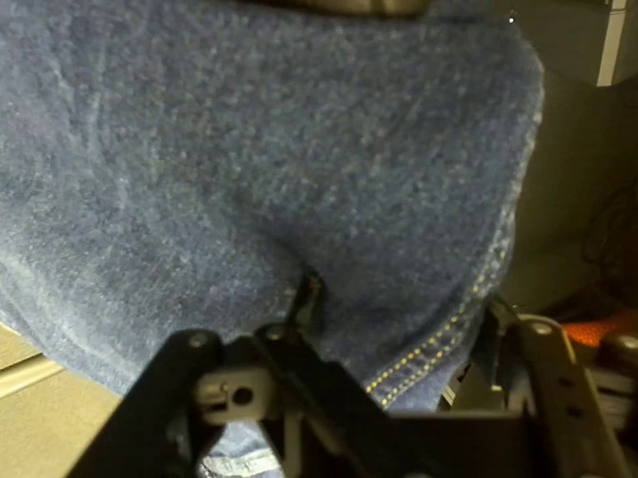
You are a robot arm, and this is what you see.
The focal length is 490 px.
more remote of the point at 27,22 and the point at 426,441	The point at 27,22
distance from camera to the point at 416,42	110 mm
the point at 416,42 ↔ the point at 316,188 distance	45 mm
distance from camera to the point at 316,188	134 mm
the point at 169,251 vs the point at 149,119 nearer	The point at 149,119
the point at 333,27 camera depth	110 mm
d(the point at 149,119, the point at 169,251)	54 mm
